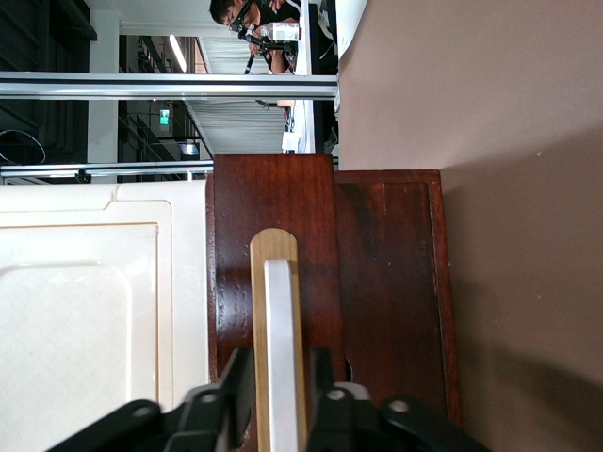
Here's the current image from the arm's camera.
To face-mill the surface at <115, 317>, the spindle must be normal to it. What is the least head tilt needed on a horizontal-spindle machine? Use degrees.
0 deg
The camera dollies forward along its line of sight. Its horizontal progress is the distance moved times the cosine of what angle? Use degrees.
5 deg
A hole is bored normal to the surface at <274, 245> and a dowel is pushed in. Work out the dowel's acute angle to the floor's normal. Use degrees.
86 deg
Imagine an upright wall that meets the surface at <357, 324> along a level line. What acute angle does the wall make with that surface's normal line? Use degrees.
89 deg
